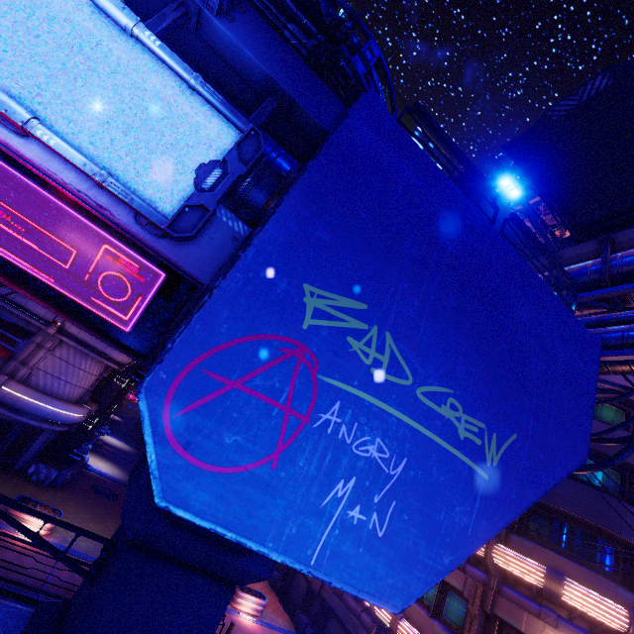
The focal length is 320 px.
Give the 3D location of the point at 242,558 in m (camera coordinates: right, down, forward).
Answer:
(-1.35, 4.35, 5.71)

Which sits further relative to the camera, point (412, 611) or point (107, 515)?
point (107, 515)

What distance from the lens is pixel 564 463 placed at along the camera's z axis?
5.70 meters

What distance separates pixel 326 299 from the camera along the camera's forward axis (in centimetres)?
401

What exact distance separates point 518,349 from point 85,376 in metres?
24.5

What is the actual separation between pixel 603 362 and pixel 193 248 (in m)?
10.7

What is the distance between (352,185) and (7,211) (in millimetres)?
4032

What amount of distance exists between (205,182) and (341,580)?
459 cm

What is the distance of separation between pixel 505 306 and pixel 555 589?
508 inches

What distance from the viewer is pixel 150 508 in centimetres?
521

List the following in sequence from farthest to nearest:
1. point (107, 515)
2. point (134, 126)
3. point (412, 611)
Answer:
point (107, 515), point (412, 611), point (134, 126)

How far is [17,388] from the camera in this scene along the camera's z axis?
17.5m

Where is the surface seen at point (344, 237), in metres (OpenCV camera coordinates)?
(0.37, -1.08, 4.31)

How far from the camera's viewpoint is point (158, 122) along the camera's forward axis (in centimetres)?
332

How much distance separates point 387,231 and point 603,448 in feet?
54.0

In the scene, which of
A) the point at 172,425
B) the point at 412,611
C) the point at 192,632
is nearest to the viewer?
the point at 172,425

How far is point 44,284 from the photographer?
3.72 meters

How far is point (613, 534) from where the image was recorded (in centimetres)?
1260

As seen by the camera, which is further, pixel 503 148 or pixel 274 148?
pixel 503 148

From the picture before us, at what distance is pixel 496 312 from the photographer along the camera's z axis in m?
5.56

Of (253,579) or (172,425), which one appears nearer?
(172,425)

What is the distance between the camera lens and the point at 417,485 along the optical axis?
4.15 meters

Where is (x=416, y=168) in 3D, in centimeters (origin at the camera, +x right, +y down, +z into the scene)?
(165, -245, 525)
